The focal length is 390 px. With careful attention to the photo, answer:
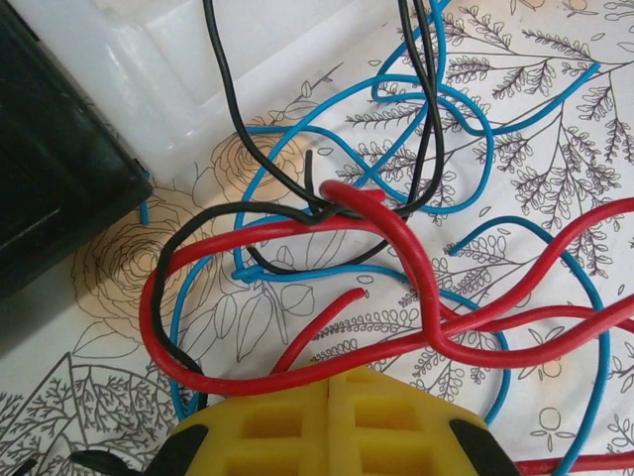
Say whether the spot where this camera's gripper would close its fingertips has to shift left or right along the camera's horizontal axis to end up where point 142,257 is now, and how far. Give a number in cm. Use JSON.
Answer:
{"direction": "left", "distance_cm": 5.0}

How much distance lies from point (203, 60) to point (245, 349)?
0.221 ft

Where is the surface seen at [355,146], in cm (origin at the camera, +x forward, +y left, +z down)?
(11.8, -1.1, -2.8)

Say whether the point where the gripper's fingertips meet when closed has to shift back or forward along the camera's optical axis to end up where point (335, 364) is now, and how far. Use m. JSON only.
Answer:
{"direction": "back", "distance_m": 0.017}

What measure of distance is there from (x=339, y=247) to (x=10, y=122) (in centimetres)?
7.5

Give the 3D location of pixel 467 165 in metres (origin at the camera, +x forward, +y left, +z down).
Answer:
(0.119, -0.045, -0.023)

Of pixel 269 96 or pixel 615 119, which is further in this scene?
pixel 615 119

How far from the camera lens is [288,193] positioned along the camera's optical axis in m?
0.112

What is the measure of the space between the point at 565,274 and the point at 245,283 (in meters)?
0.091

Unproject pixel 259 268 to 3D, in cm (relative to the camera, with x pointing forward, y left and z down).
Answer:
(10.4, 1.7, 0.8)

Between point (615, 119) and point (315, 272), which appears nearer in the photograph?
point (315, 272)

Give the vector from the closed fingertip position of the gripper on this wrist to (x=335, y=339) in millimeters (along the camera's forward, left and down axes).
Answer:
(7, -2, -8)

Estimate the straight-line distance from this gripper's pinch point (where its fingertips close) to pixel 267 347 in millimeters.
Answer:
17

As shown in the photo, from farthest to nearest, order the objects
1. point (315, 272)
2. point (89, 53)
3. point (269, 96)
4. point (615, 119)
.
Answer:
point (615, 119) → point (315, 272) → point (269, 96) → point (89, 53)

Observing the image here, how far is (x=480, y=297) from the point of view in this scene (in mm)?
107

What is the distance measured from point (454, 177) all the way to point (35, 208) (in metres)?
0.105

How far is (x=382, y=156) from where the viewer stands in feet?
0.382

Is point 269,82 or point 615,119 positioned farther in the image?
point 615,119

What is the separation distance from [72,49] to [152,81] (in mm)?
13

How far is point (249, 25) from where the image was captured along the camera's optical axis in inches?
2.94

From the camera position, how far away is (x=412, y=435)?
0.060 metres

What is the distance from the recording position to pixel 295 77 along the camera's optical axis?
84 mm

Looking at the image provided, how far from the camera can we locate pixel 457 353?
68 millimetres

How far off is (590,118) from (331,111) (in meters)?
0.087

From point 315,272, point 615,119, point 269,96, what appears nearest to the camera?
point 269,96

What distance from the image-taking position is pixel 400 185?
115mm

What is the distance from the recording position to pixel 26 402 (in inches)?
3.61
